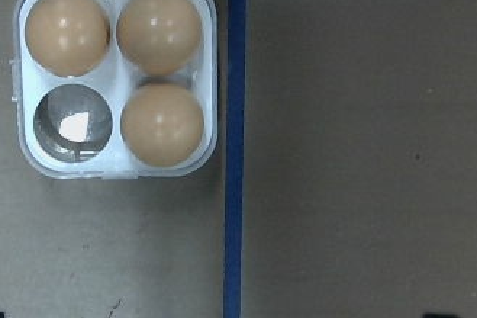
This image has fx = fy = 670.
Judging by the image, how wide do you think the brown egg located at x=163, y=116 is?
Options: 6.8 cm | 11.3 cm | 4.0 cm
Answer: 4.0 cm
